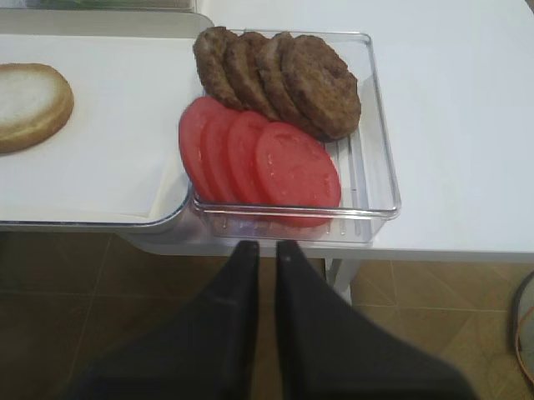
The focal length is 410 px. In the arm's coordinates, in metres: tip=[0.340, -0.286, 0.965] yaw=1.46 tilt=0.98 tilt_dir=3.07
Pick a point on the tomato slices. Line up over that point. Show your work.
Tomato slices: at (260, 162)
Where the gripper would land: (281, 371)
Error right in the image ≈ -0.010 m
Error up in the image ≈ 0.121 m
Image right, in the arm's axes = (cos(yaw), sin(yaw)) = (cos(1.46), sin(1.46)) = (0.111, 0.994)
Image up, in the arm's axes = (-sin(yaw), cos(yaw)) = (-0.994, 0.111)
Move = error right × image right + error up × image up = -0.010 × (0.111, 0.994) + 0.121 × (-0.994, 0.111) = (-0.121, 0.003) m
Target = tip + move = (0.340, -0.286) + (-0.121, 0.003) = (0.219, -0.283) m
Distance to move = √((-0.121)² + 0.003²) = 0.121 m
Already lined up (within 0.02 m)? 0.121 ≥ 0.02, so no
